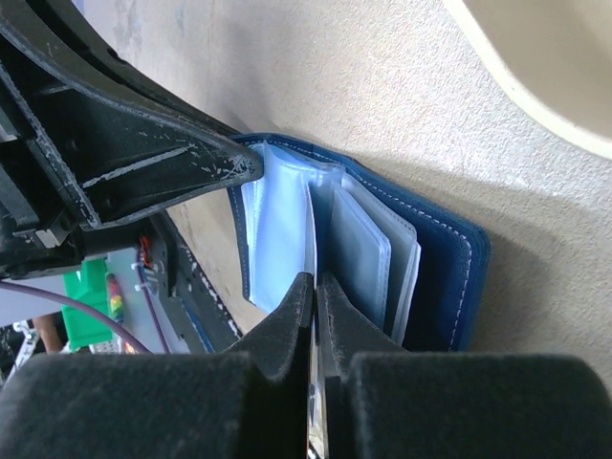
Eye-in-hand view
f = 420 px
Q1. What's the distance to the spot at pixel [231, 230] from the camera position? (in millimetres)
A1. About 277 millimetres.

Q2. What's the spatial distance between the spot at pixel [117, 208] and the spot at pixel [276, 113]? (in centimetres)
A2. My estimate is 8.8 centimetres.

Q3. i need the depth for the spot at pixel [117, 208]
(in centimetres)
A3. It's about 19.8 centimetres away.

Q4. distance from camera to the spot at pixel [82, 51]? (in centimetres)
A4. 17.7 centimetres or so.

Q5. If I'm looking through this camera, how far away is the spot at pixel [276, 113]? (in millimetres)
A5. Approximately 198 millimetres.

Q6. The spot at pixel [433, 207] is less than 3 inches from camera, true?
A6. nope

